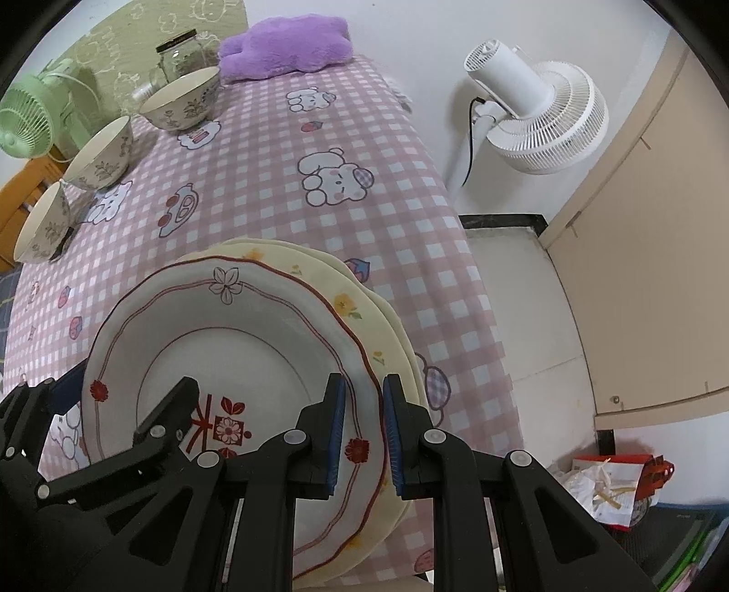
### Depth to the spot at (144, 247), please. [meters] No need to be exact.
I'd say 0.21 m.

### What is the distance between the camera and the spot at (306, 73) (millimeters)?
Its depth is about 325 mm.

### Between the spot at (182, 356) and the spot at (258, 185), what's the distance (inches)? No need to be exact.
Approximately 7 in.

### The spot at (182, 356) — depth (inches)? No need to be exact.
Its depth is about 5 in.

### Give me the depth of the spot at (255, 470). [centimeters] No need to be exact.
It's about 6 cm away.

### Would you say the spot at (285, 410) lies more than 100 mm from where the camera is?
Yes

